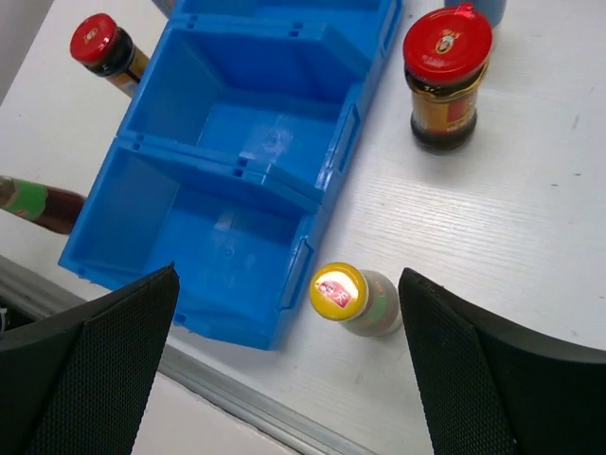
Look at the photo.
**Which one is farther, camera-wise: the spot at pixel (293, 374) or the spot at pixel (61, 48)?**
The spot at pixel (61, 48).

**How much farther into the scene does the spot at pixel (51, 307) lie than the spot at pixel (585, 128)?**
Approx. 6.7 inches.

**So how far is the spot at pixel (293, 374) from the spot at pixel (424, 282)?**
Approx. 12.1 inches.

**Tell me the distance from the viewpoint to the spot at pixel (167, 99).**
Approx. 17.5 inches.

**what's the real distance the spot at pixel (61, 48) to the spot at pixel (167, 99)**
Approx. 16.0 inches.

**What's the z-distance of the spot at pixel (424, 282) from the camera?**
Approx. 4.9 inches.

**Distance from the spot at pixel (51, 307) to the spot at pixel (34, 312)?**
Approx. 1.1 inches.

